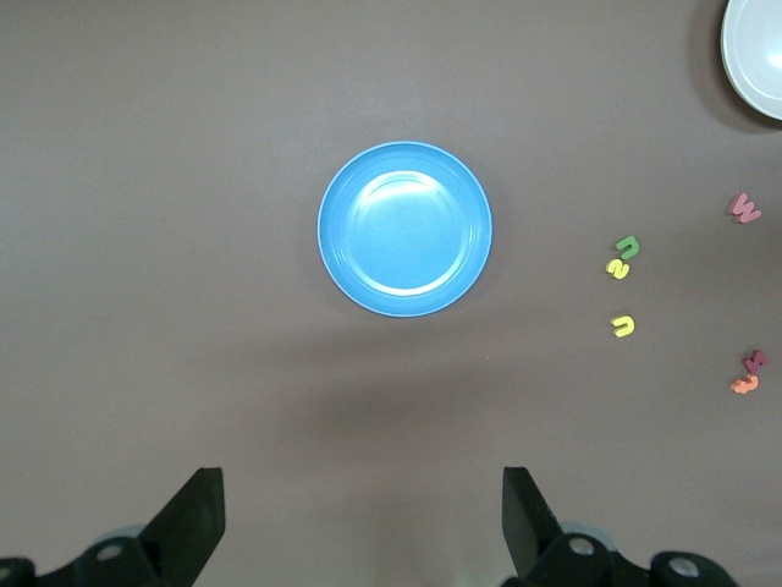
Side offset from my fingertips to the blue plate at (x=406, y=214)?
right: 2.3 cm

Measure how far the blue plate sits above or below the gripper's centerline in the wrist view.
up: 12.6 cm

Along the viewing direction, how far away is the blue plate?
approx. 55.2 cm

